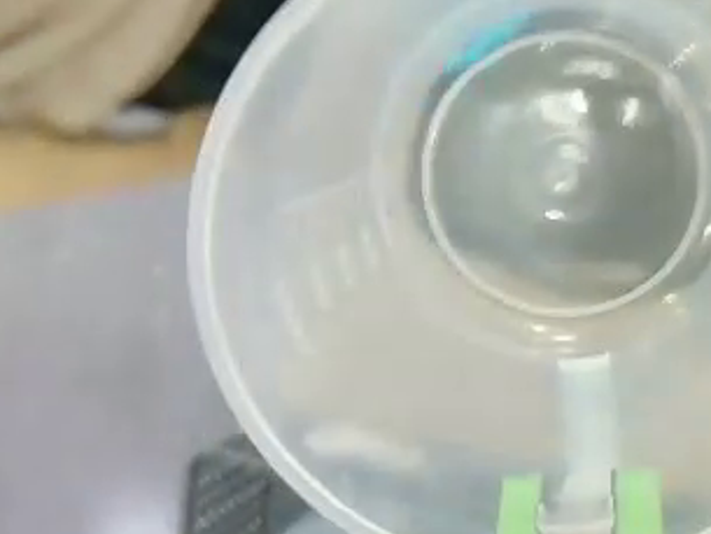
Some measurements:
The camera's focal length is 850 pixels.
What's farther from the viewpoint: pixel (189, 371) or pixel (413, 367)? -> pixel (189, 371)
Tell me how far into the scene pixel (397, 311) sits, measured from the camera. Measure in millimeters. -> 160 millimeters
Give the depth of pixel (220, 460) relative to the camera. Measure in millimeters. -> 555 millimeters
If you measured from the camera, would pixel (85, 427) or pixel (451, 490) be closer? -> pixel (451, 490)
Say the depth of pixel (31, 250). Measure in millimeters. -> 1949 millimeters
